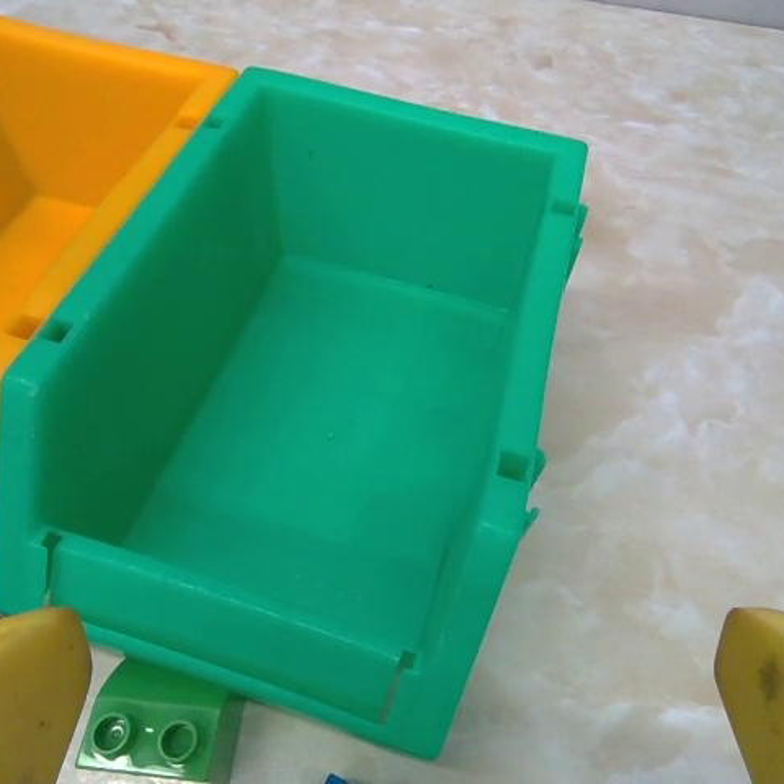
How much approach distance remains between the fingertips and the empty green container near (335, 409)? About 14.3 centimetres
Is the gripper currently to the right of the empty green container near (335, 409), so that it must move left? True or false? True
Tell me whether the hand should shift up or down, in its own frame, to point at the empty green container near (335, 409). Down
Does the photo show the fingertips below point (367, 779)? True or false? False
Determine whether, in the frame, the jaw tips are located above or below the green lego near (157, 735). Above
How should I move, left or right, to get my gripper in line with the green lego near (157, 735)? Left
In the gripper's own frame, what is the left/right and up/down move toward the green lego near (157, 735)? Left by 5.9 centimetres; down by 6.8 centimetres
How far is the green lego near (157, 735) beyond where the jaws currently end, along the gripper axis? About 3.5 centimetres
